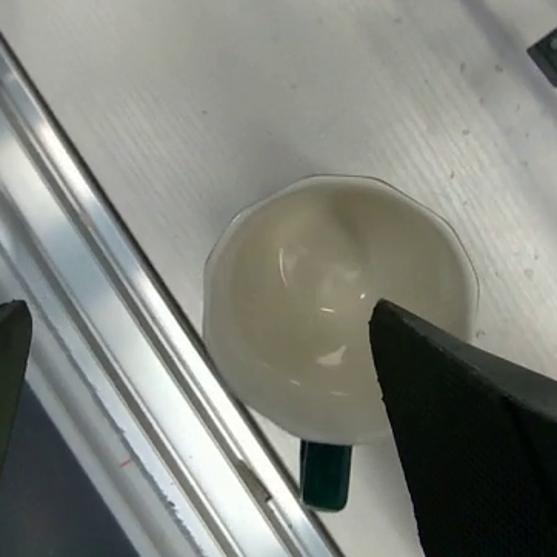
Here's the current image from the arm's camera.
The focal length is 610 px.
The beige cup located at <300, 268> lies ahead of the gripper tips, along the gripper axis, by 88 mm.
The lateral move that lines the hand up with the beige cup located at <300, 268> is 49 mm to the right.
